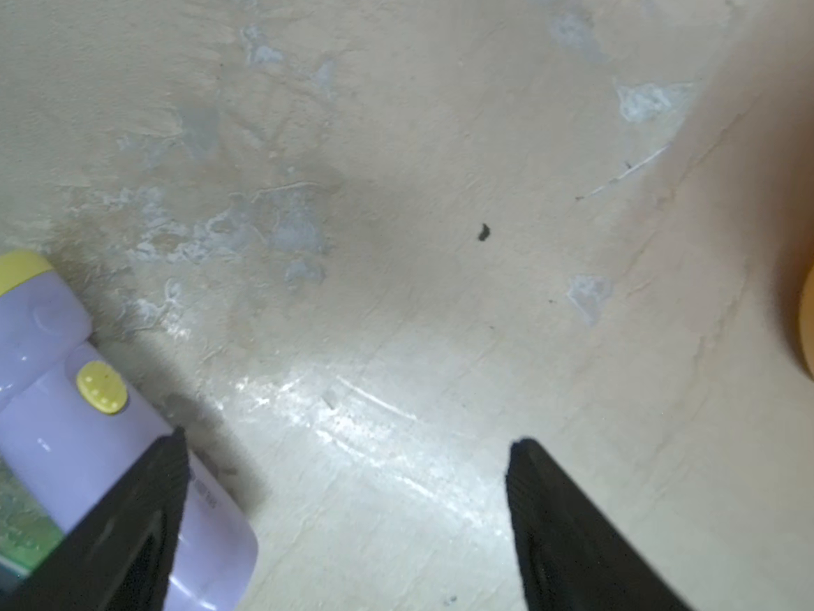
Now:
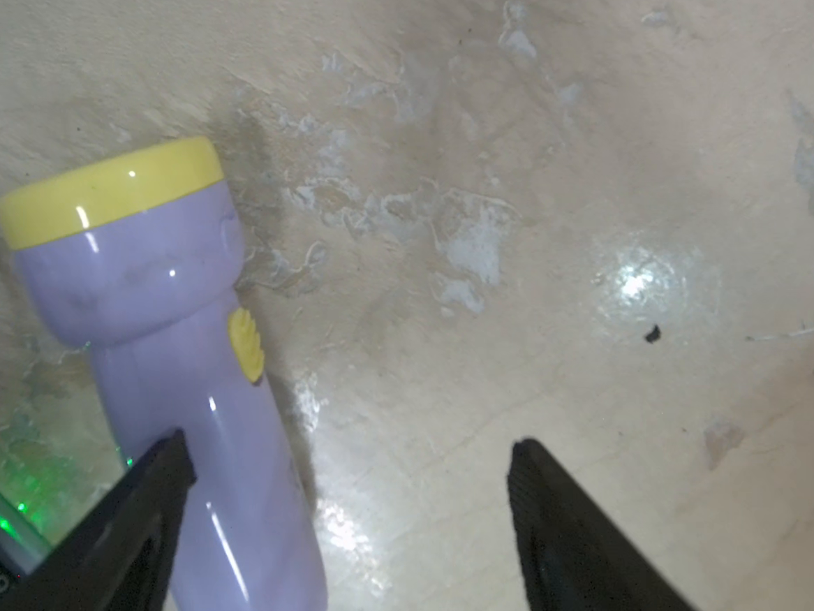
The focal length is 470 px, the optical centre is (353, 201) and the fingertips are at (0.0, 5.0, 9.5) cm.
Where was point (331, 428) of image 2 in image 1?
[238, 417]
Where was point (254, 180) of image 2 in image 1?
[103, 254]
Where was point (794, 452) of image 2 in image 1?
[671, 278]
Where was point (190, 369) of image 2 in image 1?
[52, 423]
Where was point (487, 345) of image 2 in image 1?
[340, 301]
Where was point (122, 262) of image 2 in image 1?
out of view
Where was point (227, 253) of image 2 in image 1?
[43, 329]
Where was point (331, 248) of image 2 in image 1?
[182, 279]
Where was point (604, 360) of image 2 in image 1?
[449, 272]
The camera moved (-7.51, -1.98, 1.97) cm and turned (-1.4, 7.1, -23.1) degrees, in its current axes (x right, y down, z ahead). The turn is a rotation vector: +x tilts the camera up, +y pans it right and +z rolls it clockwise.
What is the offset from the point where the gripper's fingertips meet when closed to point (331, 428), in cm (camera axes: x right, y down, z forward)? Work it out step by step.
In image 1: (238, 417)
Lens distortion: small
With the camera's turn undone = (238, 417) rotated by (1.4, -7.1, 23.1) degrees = (99, 337)
Shift in x = 99 - 331 = -232 px
Pixels from centre = 99 - 353 = -254 px
Depth = (focal length × move right - pixels from centre × move ahead) / shift = (470 × (-7.51) - (-254) × 1.97) / (-232) = (-3529.7 - (-500.38)) / (-232) = -3029.32 / (-232) = 13.1 cm
Right of the camera ≈ -0.6 cm
Down from the camera ≈ 5.9 cm
Offset = (right, down, depth) - fingertips = (-0.6, 5.9, 13.1) - (0.0, 5.0, 9.5) = (-0.6, 0.9, 3.6) cm
Would the fingertips close on that exact spot? no
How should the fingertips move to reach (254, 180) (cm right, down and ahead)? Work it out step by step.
In image 1: (103, 254)
Lens distortion: small
With the camera's turn undone = (103, 254) rotated by (1.4, -7.1, 23.1) degrees = (25, 124)
Shift in x = 25 - 254 = -229 px
Pixels from centre = 25 - 353 = -328 px
Depth = (focal length × move right - pixels from centre × move ahead) / shift = (470 × (-7.51) - (-328) × 1.97) / (-229) = (-3529.7 - (-646.16)) / (-229) = -2883.54 / (-229) = 12.6 cm
Right of the camera = (x - centre x) × depth / focal length = (254 - 353) × 12.6 / 470 = -2.7 cm
Down from the camera = (y - centre y) × depth / focal length = (180 - 201) × 12.6 / 470 = -0.6 cm
Offset = (right, down, depth) - fingertips = (-2.7, -0.6, 12.6) - (0.0, 5.0, 9.5) = (-2.7, -5.6, 3.1) cm
Would the fingertips close on that exact spot? no
